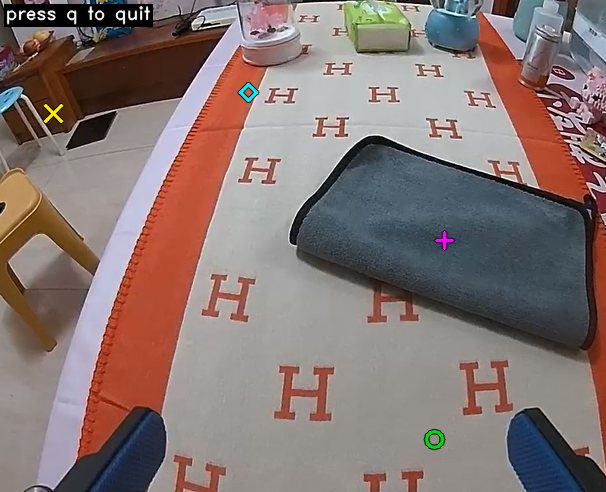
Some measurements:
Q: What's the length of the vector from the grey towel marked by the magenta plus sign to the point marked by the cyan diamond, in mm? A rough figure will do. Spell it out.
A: three hundred ninety-seven millimetres
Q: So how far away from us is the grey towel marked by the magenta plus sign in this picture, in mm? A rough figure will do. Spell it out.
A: three hundred seventy-three millimetres
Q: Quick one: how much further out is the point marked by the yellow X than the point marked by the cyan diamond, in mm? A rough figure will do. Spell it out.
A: one thousand three hundred eighty-five millimetres
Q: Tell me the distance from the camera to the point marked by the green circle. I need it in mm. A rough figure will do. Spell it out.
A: two hundred seventy-four millimetres
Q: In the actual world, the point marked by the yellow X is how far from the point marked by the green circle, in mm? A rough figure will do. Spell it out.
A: two thousand five hundred eleven millimetres
